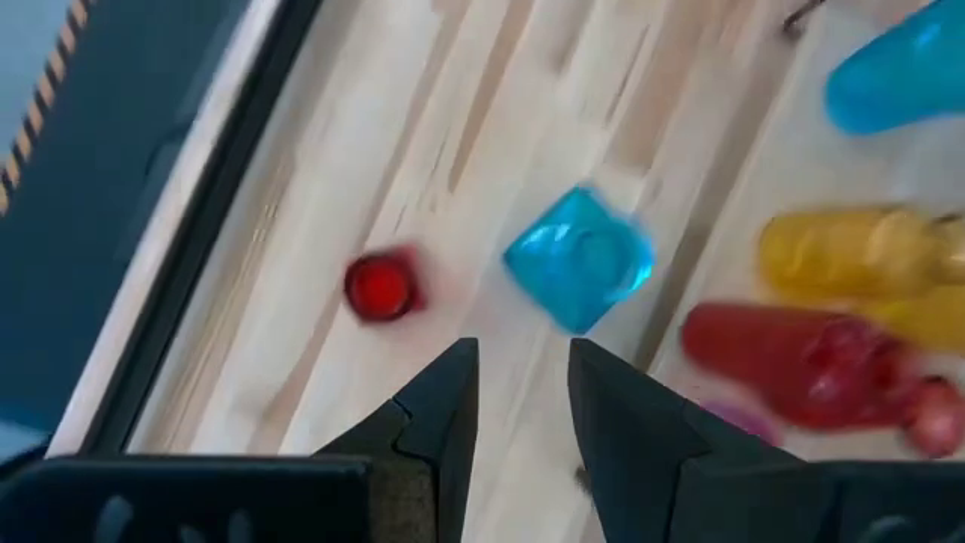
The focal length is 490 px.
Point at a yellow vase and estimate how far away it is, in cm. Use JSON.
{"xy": [846, 251], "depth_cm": 27.7}
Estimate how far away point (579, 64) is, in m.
0.376
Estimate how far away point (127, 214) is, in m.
1.096
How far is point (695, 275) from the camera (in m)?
0.346
